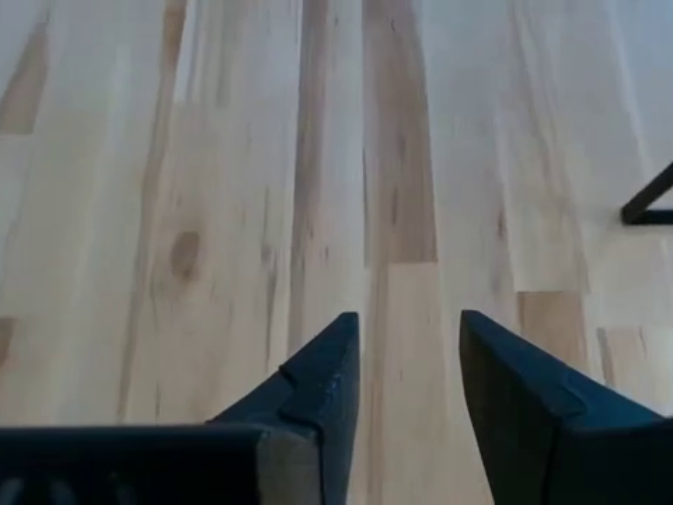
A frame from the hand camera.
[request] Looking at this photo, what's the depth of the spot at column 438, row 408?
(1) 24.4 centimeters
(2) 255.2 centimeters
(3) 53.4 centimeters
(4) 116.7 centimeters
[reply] 1
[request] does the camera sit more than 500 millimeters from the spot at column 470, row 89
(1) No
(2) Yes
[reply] 1
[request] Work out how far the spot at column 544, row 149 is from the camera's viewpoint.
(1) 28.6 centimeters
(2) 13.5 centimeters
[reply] 1
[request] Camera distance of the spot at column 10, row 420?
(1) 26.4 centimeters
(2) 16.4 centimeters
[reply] 1
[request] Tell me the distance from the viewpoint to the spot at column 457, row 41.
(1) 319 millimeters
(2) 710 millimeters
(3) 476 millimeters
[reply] 1
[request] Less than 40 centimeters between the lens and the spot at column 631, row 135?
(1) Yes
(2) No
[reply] 1
